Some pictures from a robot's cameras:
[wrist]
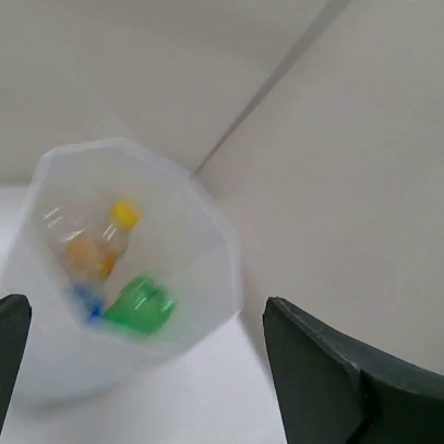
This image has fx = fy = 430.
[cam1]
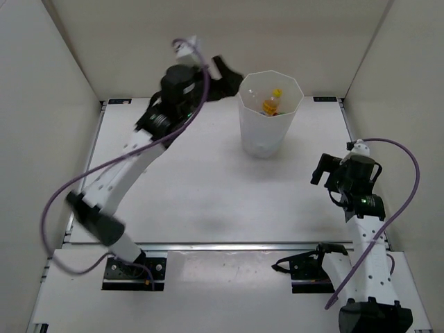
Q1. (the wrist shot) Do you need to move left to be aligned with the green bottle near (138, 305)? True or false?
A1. True

